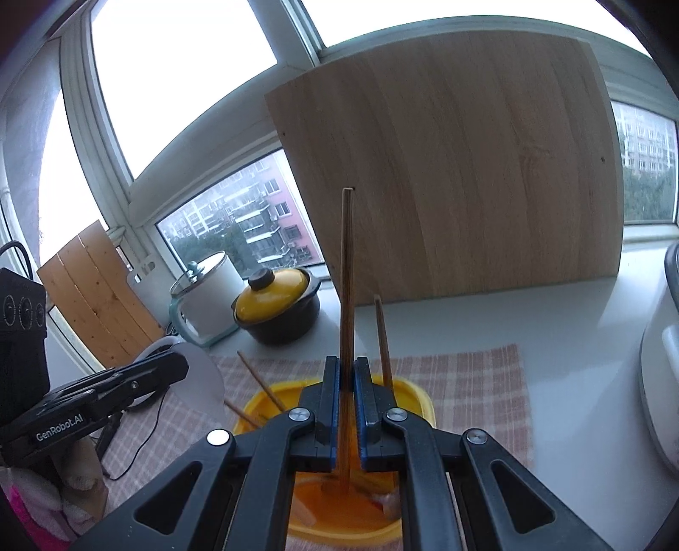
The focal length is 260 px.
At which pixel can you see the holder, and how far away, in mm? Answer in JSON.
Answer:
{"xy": [417, 400], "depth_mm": 151}

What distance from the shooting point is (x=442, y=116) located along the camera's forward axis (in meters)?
0.272

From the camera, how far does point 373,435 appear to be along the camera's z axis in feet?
0.238

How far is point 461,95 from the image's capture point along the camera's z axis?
0.805 feet

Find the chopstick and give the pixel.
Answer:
[347,271]

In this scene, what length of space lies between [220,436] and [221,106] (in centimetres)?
54.3

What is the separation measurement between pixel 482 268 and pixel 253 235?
0.538 m

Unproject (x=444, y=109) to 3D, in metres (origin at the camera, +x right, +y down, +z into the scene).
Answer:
(0.138, -0.249, 0.265)

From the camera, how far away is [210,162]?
44.6 cm

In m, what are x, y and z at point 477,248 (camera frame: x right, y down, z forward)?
(0.210, -0.071, 0.358)

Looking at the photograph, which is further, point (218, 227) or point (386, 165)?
point (218, 227)

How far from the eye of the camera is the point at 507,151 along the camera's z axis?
0.265 metres

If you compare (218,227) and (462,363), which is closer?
(462,363)

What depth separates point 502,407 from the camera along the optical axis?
0.765 ft

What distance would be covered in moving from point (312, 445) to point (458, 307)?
0.376m

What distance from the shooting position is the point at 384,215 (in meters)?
0.380

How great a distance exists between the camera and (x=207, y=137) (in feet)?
1.353

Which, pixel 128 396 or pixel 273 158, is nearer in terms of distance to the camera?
pixel 128 396

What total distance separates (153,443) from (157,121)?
2.470 ft
